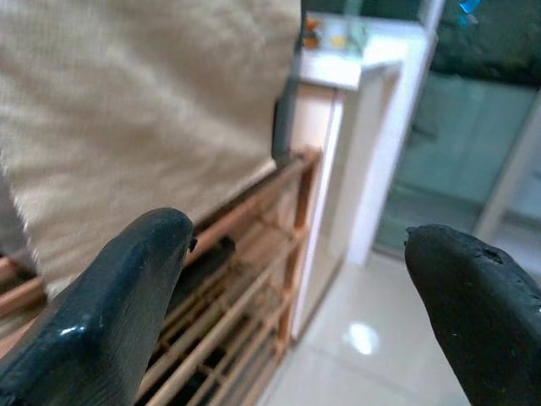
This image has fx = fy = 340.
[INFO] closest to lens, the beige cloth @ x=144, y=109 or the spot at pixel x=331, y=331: The beige cloth @ x=144, y=109
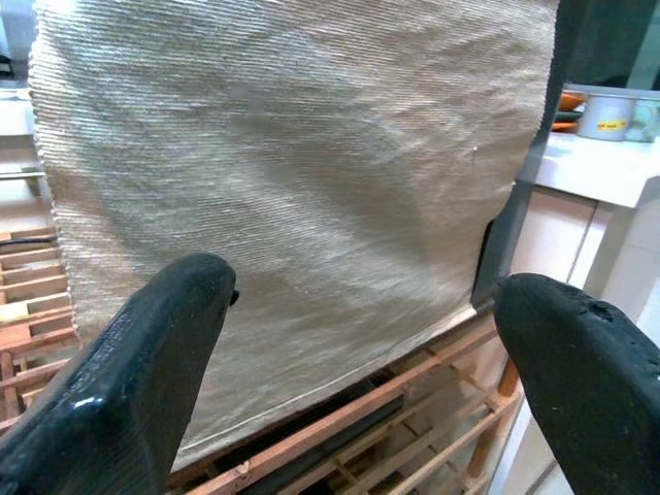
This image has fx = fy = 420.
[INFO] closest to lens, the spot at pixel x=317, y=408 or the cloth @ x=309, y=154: The cloth @ x=309, y=154
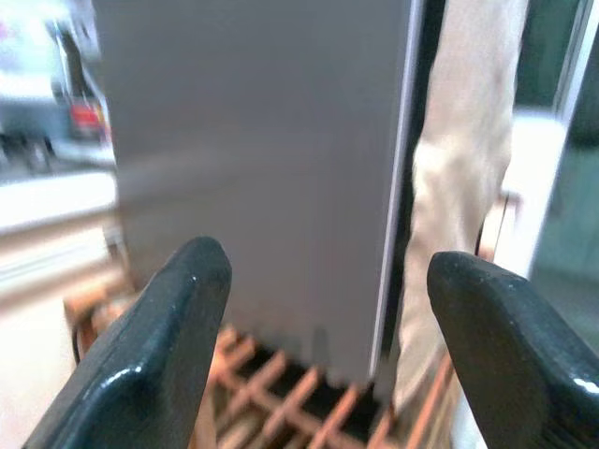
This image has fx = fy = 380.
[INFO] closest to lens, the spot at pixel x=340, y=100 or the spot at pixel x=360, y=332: The spot at pixel x=340, y=100
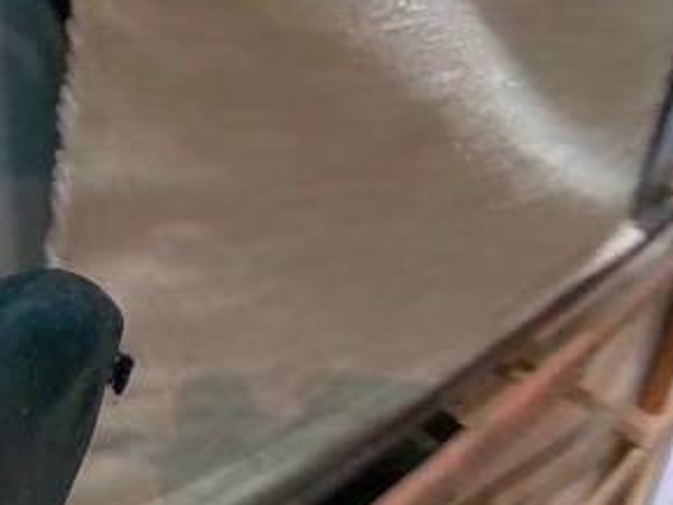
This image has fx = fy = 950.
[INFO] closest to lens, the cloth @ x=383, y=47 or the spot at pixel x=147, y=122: The spot at pixel x=147, y=122
